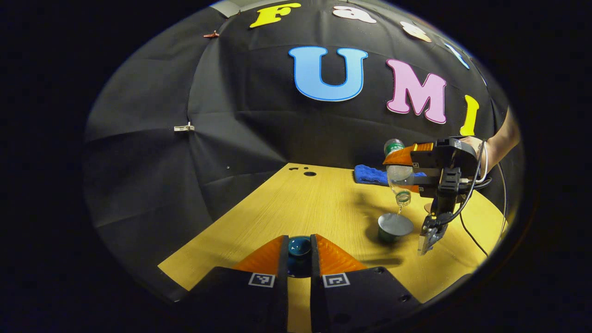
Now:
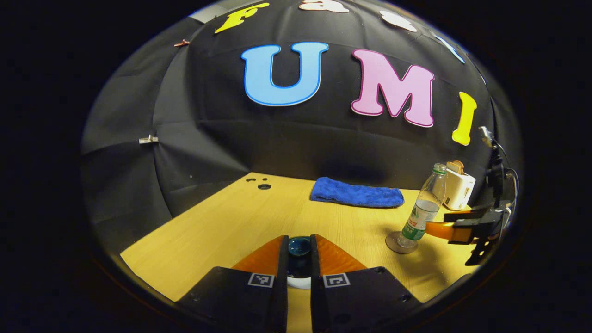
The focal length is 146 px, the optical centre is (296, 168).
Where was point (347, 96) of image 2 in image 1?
[382, 96]
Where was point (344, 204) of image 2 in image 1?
[385, 185]
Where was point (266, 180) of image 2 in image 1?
[308, 169]
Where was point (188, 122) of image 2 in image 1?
[227, 112]
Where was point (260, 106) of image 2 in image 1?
[311, 100]
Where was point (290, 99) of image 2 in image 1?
[338, 96]
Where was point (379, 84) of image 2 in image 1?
[406, 88]
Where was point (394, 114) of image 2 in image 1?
[417, 112]
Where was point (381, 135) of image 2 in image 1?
[408, 129]
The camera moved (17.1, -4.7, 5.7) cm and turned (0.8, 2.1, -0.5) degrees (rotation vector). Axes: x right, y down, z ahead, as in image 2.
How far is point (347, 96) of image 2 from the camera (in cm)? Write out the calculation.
Same point in image 1: (382, 96)
Lens distortion: too large to triangulate
Depth by eye ≈ 42.5 cm
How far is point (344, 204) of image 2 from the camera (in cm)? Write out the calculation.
Same point in image 1: (385, 185)
Lens distortion: too large to triangulate
Depth by eye ≈ 45.7 cm
